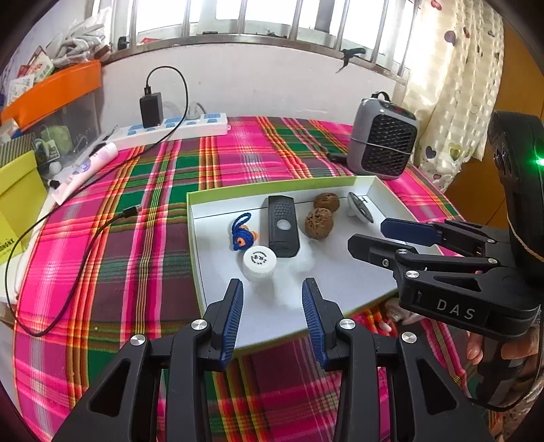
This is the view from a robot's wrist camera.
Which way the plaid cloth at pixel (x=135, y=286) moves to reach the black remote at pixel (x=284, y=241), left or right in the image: right.
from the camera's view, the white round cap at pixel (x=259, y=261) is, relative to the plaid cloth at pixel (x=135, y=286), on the right.
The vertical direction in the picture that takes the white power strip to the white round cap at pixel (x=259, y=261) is down.
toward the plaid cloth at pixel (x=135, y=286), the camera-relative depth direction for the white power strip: closer
